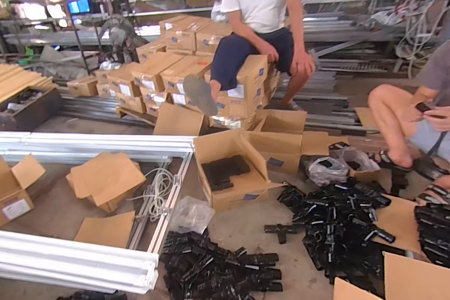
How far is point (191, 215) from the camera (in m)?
0.99
